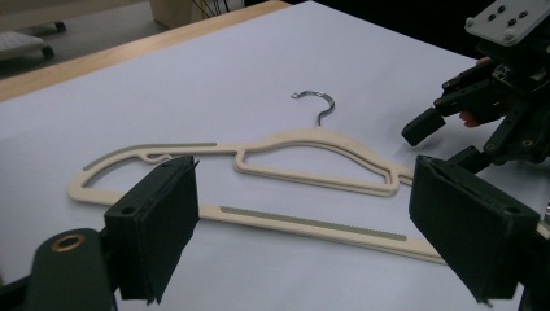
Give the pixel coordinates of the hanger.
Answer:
(311, 139)

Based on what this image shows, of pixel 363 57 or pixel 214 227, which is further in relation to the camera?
pixel 363 57

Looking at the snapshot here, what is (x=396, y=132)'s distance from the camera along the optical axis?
323 millimetres

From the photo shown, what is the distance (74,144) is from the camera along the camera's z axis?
28.3 centimetres

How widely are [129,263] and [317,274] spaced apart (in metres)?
0.167

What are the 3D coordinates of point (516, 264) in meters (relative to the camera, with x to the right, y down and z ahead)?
(0.056, 0.025, 0.065)

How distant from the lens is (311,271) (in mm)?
208

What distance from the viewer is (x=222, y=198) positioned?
0.812 ft

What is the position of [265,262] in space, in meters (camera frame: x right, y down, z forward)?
(-0.008, 0.080, 0.210)

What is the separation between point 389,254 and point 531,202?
158 mm

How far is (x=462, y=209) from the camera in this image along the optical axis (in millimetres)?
74

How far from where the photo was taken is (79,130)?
297 millimetres

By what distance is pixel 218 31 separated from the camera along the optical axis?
19.07 inches

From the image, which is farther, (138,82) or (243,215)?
(138,82)

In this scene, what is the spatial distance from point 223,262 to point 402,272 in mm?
134

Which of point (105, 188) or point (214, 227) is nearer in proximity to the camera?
point (214, 227)

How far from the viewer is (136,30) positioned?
1.829 m

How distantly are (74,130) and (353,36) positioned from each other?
0.445 m
